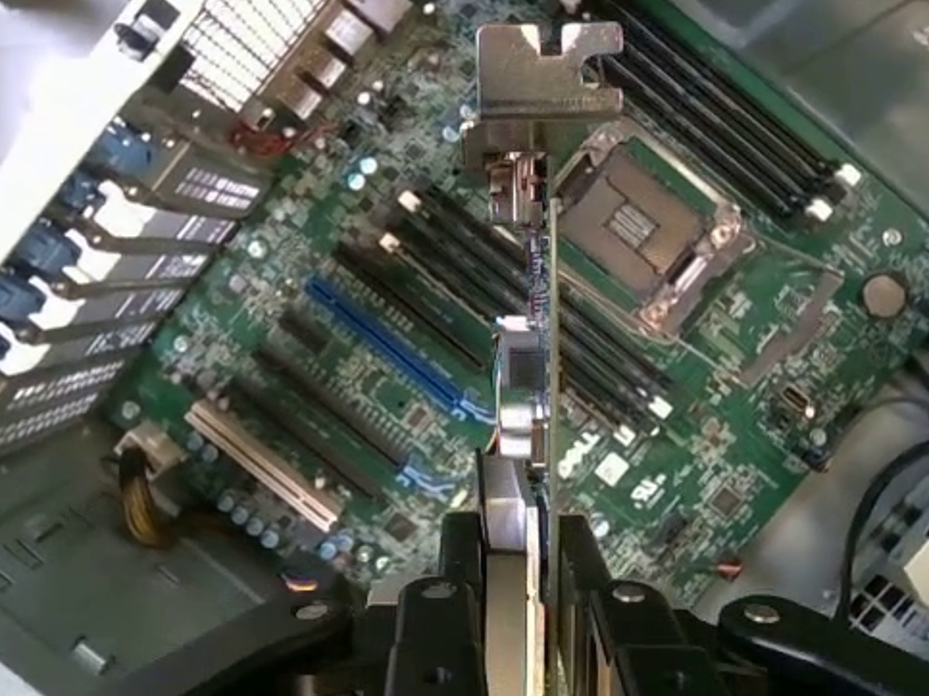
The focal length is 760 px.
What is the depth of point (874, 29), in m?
0.26
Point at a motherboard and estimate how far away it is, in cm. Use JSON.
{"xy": [753, 283], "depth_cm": 35.5}
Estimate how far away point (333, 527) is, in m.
0.36
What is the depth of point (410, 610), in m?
0.10
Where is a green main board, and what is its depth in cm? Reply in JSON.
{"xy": [718, 466], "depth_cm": 36.0}
